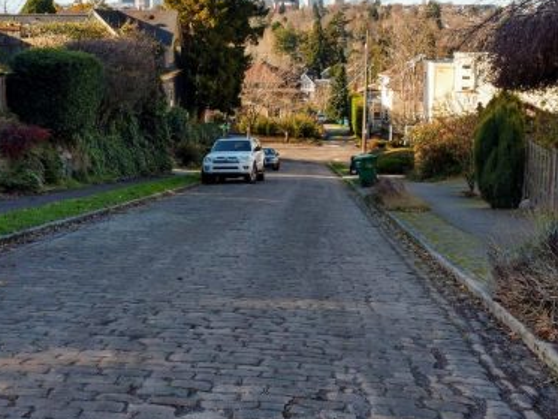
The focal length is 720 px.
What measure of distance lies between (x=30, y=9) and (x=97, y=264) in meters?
53.8

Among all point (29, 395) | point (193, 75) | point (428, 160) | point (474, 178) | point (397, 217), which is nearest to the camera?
point (29, 395)

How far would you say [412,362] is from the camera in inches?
242

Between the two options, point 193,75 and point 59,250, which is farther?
point 193,75

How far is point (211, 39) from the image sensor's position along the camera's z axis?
45913mm

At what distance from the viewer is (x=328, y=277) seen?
967cm

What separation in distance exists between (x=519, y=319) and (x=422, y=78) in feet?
175

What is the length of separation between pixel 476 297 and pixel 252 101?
2757 inches

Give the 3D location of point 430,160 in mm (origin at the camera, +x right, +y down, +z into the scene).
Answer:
(6803, -2230, 32834)

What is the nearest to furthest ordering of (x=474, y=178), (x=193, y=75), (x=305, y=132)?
(x=474, y=178) < (x=193, y=75) < (x=305, y=132)

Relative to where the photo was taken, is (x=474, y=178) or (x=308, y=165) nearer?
(x=474, y=178)

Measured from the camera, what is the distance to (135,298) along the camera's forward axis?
773cm

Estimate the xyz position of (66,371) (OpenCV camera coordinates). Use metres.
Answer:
(-1.56, 1.18, 5.29)

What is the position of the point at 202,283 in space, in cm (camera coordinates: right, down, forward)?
(-92, 88, 870)

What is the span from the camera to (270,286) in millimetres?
8796

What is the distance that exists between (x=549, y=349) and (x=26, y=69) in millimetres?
19500

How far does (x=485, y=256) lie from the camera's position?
11.3m

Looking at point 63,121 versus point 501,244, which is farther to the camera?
point 63,121

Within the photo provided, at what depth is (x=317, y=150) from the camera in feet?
212

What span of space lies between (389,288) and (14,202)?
9910 mm

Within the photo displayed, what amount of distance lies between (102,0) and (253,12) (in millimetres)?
15039

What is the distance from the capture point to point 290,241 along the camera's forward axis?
1278cm

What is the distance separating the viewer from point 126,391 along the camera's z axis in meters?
4.98
